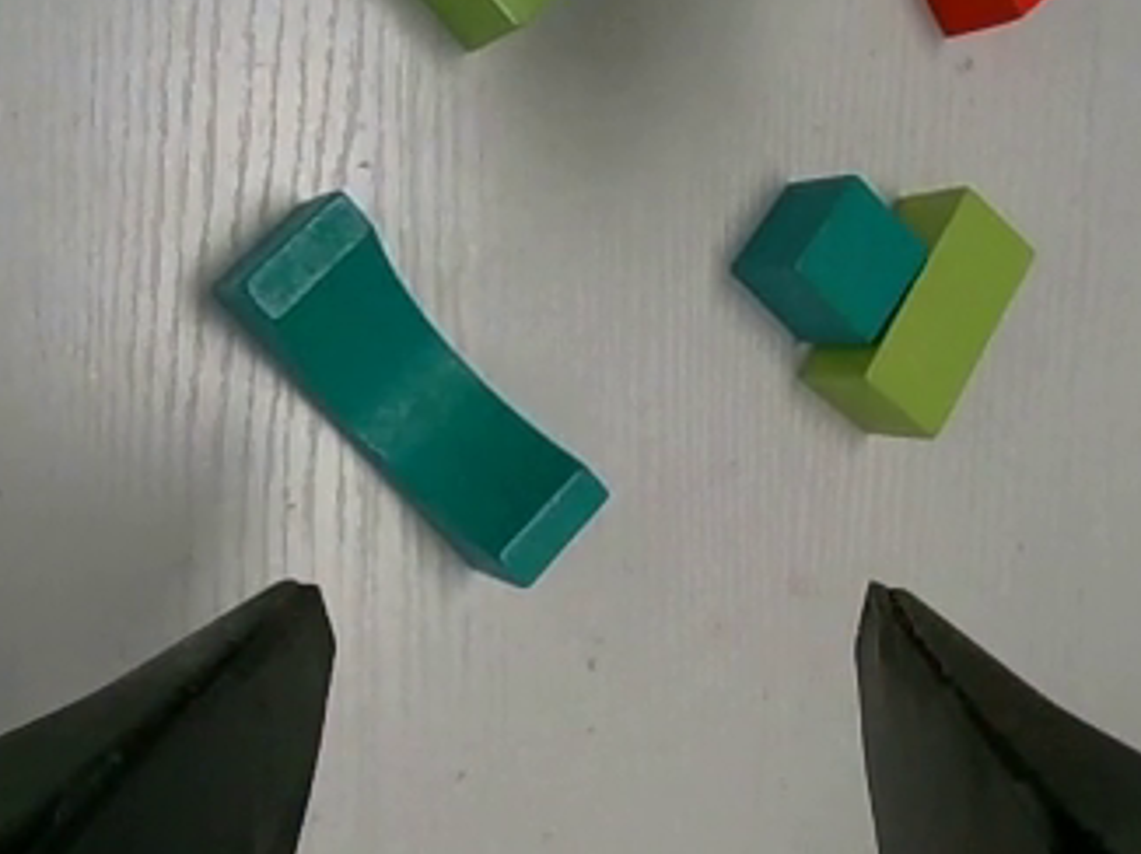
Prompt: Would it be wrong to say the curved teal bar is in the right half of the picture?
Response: Yes

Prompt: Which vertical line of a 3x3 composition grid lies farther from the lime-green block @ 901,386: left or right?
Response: Left

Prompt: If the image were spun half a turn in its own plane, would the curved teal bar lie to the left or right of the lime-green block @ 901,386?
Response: Right

